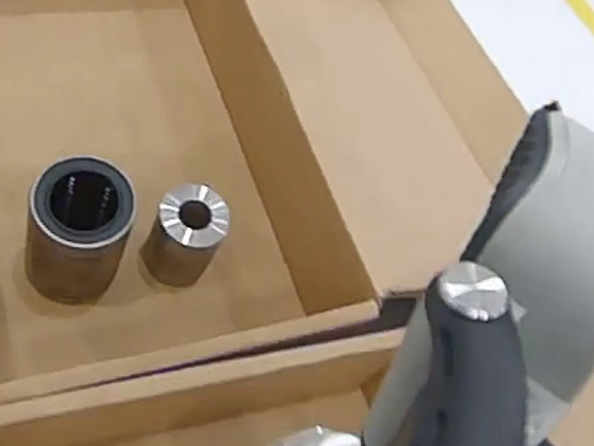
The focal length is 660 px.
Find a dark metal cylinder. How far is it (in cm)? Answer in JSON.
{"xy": [80, 206], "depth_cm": 34.1}
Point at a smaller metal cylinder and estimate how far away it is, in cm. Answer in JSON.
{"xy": [189, 227], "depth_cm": 36.8}
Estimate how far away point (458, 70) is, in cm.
56.6
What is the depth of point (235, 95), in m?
0.457
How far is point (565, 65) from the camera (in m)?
1.671
